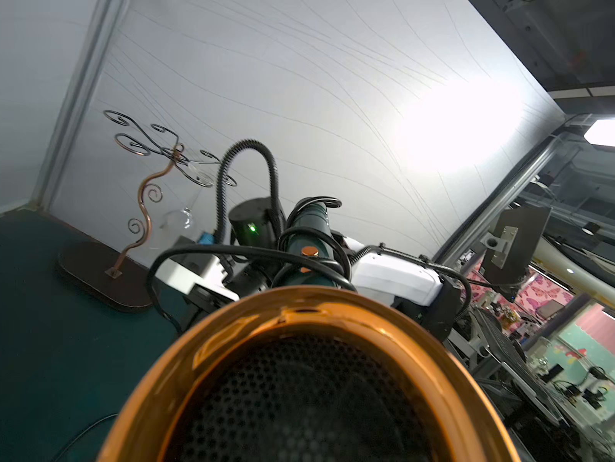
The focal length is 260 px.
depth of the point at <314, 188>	705 mm
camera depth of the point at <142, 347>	519 mm
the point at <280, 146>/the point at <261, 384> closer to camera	The point at <261, 384>
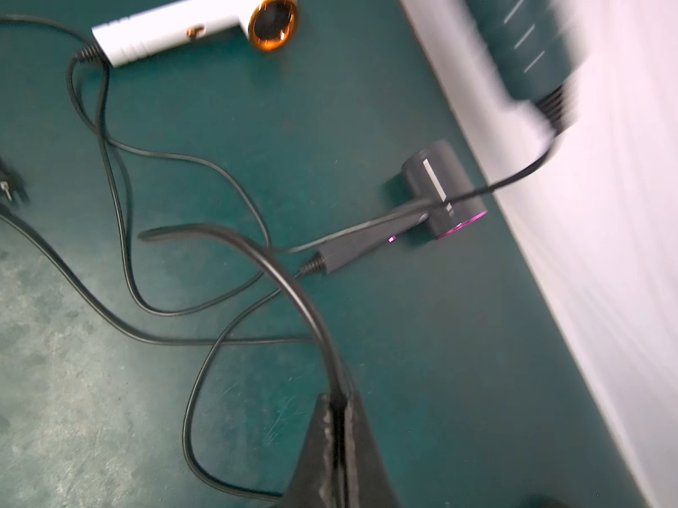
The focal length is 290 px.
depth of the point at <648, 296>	391 mm
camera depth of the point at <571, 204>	433 mm
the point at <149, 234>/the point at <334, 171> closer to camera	The point at <149, 234>
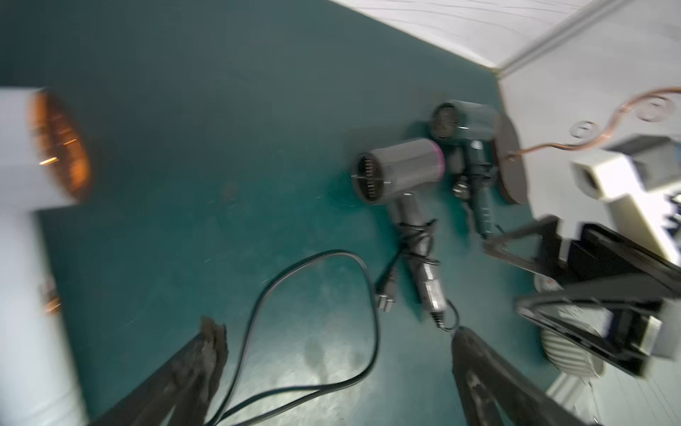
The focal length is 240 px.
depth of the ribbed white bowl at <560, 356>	474 mm
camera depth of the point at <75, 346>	184 mm
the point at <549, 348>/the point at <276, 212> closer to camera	The point at <276, 212>
